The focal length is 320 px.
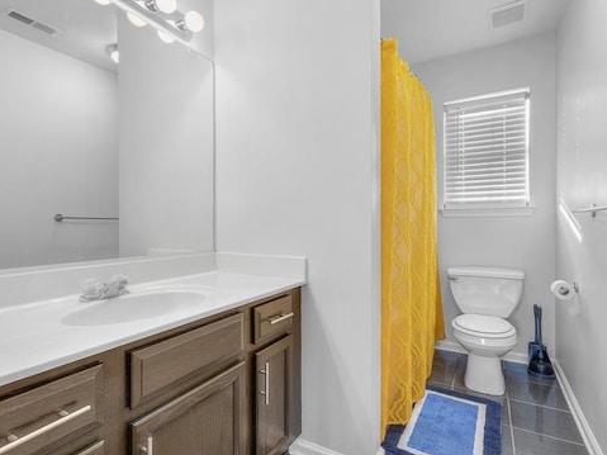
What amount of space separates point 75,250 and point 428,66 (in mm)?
2861

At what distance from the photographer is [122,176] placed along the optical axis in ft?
4.68

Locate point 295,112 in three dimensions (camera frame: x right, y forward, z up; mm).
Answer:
(-34, 1480, 536)

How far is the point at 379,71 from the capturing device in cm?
140

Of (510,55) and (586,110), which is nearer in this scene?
(586,110)

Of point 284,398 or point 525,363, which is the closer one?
point 284,398

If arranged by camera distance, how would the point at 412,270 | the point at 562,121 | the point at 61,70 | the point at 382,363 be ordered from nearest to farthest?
the point at 61,70 → the point at 382,363 → the point at 412,270 → the point at 562,121

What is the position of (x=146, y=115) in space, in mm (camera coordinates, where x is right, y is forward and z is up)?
(-748, 1542, 533)

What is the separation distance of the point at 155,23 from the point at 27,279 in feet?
3.95

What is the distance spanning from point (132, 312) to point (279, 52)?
1.31 metres

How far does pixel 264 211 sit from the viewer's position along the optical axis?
159 cm

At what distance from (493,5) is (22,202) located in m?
2.73

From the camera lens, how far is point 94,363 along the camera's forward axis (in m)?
0.75

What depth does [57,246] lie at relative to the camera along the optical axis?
1.21 m

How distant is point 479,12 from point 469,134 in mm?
866

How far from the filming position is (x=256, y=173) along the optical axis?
161 cm

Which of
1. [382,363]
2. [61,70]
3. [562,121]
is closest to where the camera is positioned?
[61,70]

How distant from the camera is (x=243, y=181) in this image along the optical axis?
165 cm

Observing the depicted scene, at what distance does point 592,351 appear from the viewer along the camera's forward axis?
151cm

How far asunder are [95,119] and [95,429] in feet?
3.68

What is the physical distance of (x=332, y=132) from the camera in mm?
1392

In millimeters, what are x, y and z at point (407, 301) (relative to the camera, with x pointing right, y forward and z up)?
(532, 1629, -374)
